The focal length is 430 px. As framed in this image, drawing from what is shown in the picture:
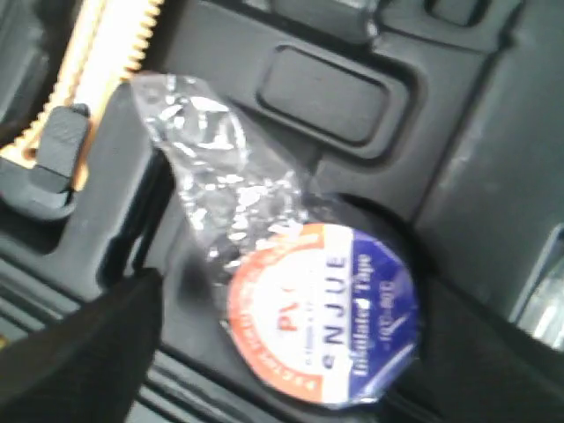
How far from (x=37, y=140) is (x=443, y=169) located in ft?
0.444

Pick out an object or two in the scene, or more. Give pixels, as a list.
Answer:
- tape roll (322, 322)

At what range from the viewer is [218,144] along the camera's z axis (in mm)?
121

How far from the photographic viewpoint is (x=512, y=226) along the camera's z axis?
0.395 ft

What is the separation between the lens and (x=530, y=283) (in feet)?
0.392

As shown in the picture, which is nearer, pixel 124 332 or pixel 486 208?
pixel 124 332

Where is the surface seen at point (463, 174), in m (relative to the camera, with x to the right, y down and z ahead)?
(0.051, -0.005, 0.121)

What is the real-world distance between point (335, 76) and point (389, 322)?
0.237ft

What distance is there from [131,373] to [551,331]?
0.107 metres

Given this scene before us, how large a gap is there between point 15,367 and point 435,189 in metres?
0.106

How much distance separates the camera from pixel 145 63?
14.1cm

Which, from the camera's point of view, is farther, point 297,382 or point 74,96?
point 74,96

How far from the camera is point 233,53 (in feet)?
0.446

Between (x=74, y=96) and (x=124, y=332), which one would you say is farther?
(x=74, y=96)

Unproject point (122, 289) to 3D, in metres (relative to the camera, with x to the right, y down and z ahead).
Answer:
(-0.037, 0.022, 0.100)

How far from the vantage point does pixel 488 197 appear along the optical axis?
12.1cm

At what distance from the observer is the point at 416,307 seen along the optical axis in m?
0.109

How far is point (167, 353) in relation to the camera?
0.140 metres
